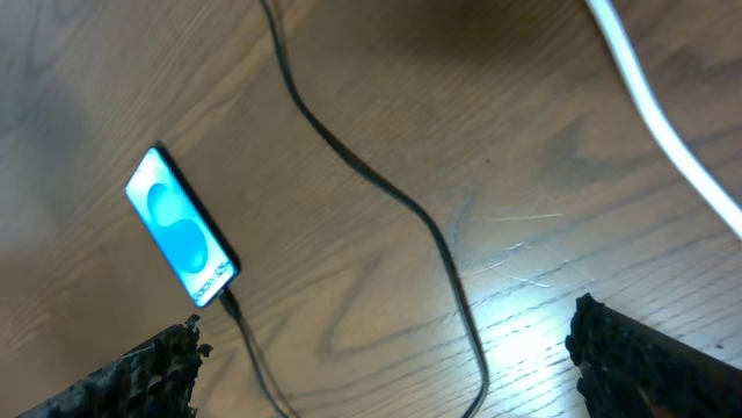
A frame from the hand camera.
The forward offset of the phone from the gripper's fingertips along the approach axis is 24.6 cm.
To bring the tool in line with the phone, nudge it left.
